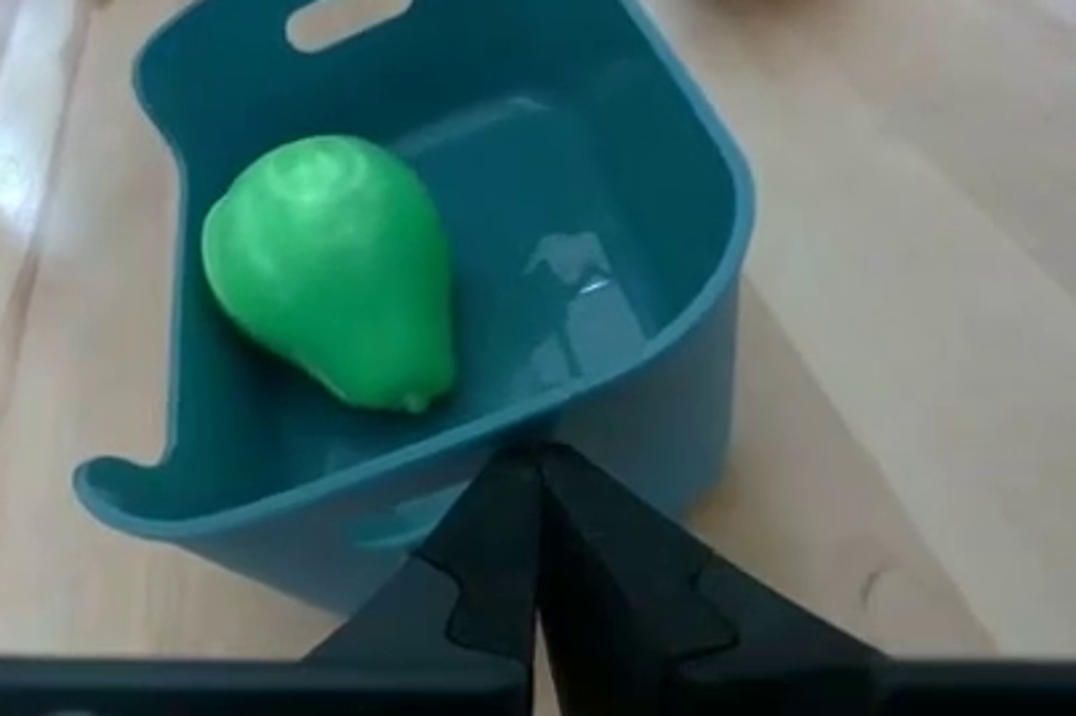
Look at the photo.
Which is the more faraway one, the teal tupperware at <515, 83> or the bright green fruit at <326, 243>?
The teal tupperware is further.
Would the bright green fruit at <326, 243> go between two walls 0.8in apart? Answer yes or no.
No.
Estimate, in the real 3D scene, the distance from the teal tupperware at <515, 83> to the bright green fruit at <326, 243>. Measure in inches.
3.6in or so.
